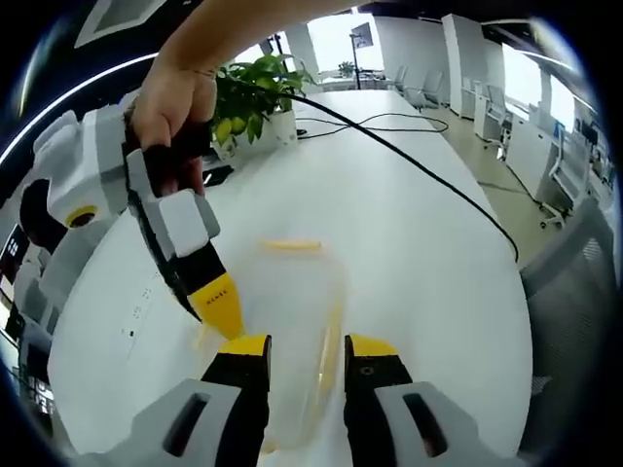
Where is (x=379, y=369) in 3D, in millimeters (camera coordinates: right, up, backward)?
(28, -51, -67)

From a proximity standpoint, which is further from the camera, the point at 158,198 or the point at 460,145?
the point at 460,145

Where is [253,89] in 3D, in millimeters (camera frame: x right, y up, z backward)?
(-134, 374, -394)

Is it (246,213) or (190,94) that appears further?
(246,213)

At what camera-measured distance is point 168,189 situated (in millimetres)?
90

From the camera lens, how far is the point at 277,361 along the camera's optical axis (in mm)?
186

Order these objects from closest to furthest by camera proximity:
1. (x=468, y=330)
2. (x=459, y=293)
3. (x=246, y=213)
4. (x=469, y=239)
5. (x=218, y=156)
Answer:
(x=468, y=330), (x=459, y=293), (x=469, y=239), (x=246, y=213), (x=218, y=156)

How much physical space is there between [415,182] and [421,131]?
0.333 m

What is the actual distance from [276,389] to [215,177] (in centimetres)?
51.4

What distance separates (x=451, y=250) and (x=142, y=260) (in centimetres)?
57.6

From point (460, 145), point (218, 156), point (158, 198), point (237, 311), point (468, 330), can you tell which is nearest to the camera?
point (158, 198)

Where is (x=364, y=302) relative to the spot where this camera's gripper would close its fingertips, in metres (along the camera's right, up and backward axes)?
(0.065, -0.016, -0.090)

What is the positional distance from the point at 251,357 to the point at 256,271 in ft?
0.663

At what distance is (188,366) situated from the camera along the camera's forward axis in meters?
0.188

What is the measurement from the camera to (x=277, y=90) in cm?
41.5

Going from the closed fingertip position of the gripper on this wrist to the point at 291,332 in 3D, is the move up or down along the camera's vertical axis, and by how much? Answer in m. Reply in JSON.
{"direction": "down", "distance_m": 0.048}

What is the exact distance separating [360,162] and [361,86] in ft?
8.861

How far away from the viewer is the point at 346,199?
1.112 feet

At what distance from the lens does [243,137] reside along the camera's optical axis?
1.702 feet

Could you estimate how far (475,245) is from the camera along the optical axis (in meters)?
0.223

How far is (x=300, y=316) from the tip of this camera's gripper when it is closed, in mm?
100

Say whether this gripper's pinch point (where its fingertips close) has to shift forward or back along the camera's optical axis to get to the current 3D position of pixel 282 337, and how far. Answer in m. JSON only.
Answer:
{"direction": "forward", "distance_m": 0.080}

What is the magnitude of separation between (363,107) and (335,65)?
12.410 feet

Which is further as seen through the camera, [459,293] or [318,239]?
[318,239]

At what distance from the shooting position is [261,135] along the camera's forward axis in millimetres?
511

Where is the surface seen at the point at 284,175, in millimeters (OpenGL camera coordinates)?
(-51, 146, -438)

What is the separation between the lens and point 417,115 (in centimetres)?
65.1
